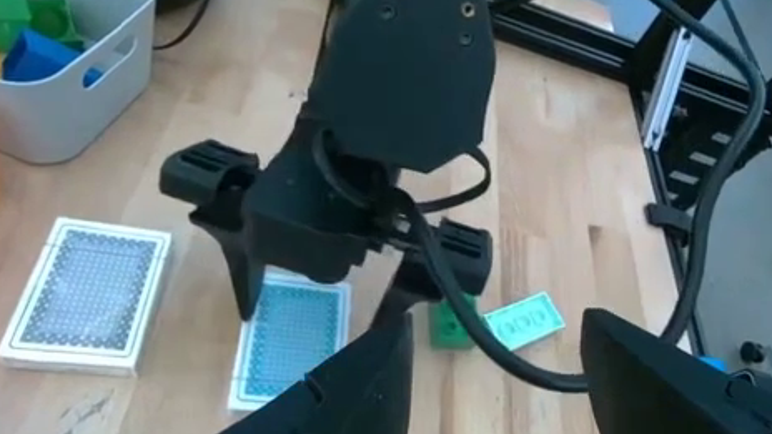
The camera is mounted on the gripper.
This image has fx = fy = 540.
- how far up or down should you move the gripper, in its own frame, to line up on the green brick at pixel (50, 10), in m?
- Up 0.075 m
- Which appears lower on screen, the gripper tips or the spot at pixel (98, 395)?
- The spot at pixel (98, 395)
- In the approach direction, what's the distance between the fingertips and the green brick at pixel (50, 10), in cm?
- ~31.6 cm
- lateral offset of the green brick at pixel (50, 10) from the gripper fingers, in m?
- Left 0.294 m
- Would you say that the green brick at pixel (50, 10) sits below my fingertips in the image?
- No
